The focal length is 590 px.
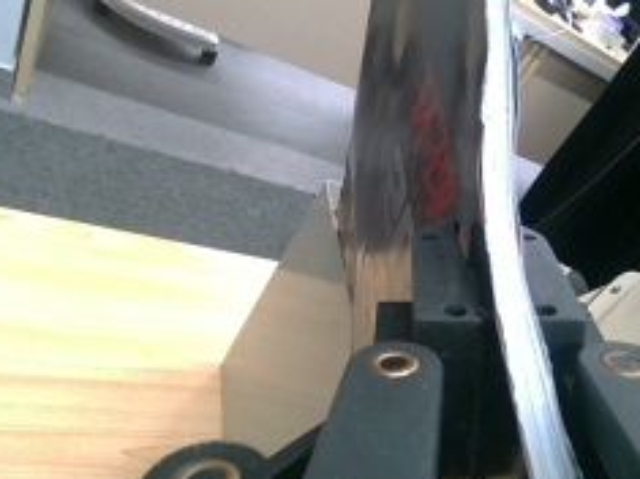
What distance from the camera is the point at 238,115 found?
6.311 feet

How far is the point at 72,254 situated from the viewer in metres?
0.446

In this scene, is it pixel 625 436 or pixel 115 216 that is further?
pixel 115 216

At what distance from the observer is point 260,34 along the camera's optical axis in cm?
150.4

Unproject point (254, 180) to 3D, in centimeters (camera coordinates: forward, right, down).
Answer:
(171.2, -17.6, -16.5)

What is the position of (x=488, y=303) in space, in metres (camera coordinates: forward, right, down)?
(0.080, 0.024, 0.009)

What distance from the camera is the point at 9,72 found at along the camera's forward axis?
1504mm

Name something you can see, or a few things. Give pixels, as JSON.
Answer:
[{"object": "magazine", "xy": [426, 115]}]

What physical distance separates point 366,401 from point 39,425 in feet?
1.101

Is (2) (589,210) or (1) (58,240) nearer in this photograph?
(1) (58,240)

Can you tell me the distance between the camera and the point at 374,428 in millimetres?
61

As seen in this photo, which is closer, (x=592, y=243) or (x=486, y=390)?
(x=486, y=390)

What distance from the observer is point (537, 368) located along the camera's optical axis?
0.235 feet

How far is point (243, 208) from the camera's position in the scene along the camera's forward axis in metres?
1.608

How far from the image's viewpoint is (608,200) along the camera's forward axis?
155.1 centimetres

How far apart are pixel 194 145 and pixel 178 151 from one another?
0.216 feet

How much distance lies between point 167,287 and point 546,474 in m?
0.419

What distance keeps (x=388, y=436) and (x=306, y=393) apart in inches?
9.35
